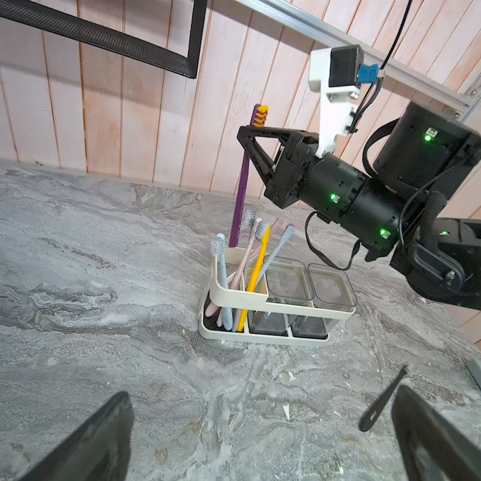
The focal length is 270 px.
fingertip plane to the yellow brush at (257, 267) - 236mm.
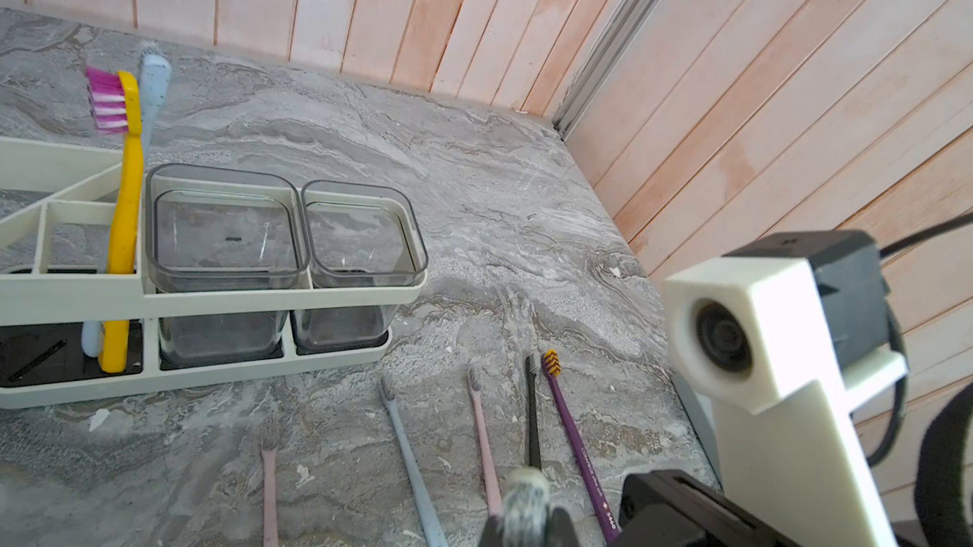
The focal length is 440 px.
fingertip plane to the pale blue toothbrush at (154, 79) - 140mm.
